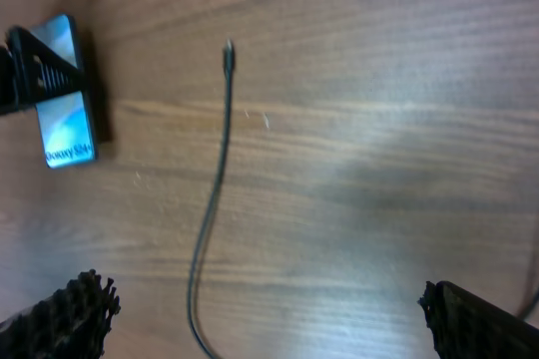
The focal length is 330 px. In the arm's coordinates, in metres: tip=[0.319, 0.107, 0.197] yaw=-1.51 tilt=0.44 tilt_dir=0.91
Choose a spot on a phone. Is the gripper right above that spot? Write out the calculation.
Phone: at (65, 113)
Going straight down, the gripper lands at: (353, 186)
Error right in the picture: about -0.301 m
Error up in the picture: about 0.066 m
Picture right, in the arm's axes = (cos(yaw), sin(yaw)) = (cos(-1.51), sin(-1.51)) = (0.061, -0.998)
Picture up, in the arm's axes = (-sin(yaw), cos(yaw)) = (0.998, 0.061)
Move = error right * picture right + error up * picture up = -0.301 * (0.061, -0.998) + 0.066 * (0.998, 0.061) = (0.048, 0.304) m
Goal = tip + move = (0.319, 0.107) + (0.048, 0.304) = (0.367, 0.411) m
Distance to move = sqrt(0.048^2 + 0.304^2) = 0.308 m
Lined up (within 0.02 m)? 0.308 >= 0.02, so no
